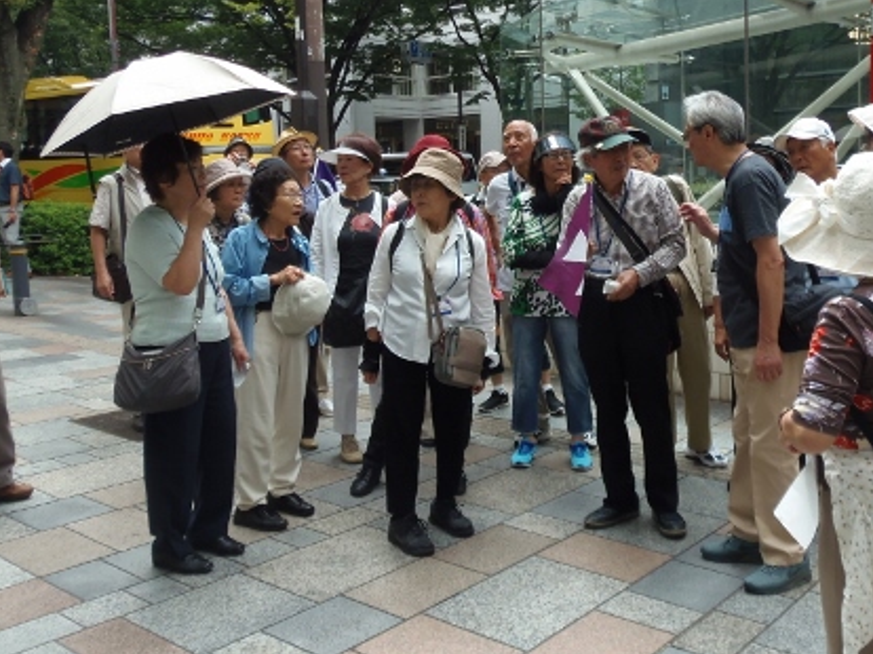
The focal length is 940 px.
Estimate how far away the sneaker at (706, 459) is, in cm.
462.0
